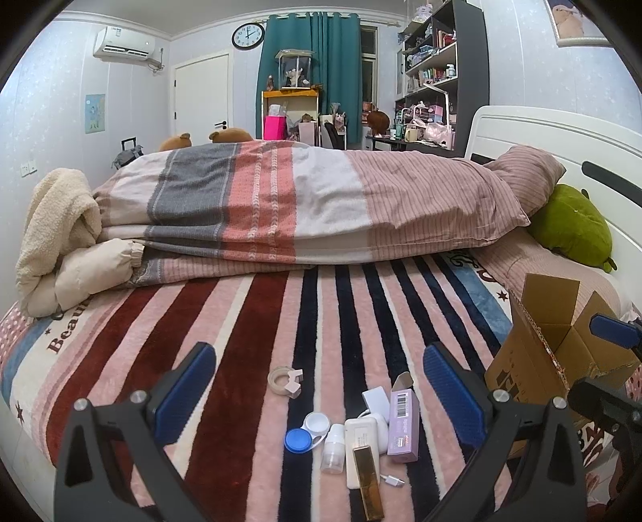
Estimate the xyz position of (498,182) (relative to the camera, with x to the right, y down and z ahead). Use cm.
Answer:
(44.5, -22.2, 46.3)

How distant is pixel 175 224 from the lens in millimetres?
471

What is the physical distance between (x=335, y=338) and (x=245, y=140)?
0.609 m

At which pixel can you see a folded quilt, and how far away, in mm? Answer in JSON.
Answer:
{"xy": [305, 205], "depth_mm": 523}

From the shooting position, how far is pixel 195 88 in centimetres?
215.9

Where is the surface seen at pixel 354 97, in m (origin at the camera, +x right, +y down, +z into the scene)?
(0.392, -1.922, 2.211)

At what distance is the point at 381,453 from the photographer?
0.211 meters

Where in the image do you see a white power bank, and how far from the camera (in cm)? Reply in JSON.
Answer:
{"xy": [359, 441], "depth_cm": 20.6}

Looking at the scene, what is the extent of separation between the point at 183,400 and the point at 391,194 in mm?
552

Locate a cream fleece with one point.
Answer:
[60,237]

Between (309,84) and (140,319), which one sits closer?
(140,319)

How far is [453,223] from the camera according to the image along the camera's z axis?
50.5 cm

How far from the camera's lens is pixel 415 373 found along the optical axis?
31.2 cm

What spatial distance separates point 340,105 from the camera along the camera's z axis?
7.445ft

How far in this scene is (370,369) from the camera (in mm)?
323

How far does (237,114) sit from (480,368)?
3.171m

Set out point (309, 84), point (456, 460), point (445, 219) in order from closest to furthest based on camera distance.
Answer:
point (456, 460) < point (445, 219) < point (309, 84)

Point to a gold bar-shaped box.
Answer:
[368, 482]

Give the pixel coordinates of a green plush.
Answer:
[570, 225]

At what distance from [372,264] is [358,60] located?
272.7 centimetres

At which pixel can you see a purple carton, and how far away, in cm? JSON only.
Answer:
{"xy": [405, 424], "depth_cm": 21.5}

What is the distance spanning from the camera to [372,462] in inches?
7.32

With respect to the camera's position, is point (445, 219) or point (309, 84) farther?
point (309, 84)
